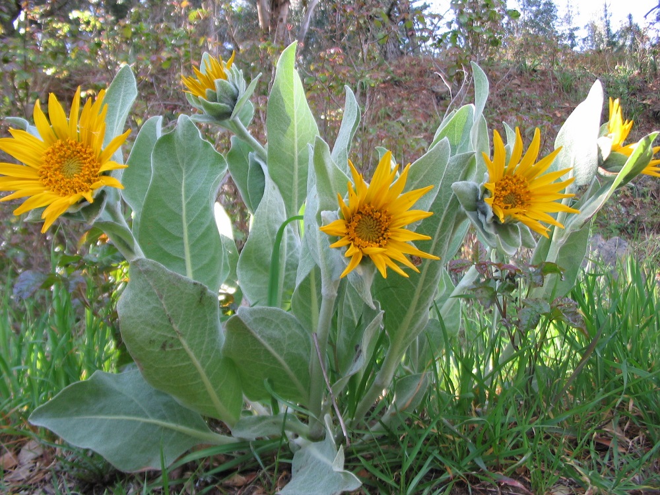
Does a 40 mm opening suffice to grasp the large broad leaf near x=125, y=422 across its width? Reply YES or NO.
NO
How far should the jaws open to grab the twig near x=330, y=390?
About 2 mm
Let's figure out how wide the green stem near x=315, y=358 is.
About 10 mm
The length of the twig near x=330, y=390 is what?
About 82 mm
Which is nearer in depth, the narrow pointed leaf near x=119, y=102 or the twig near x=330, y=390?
The twig
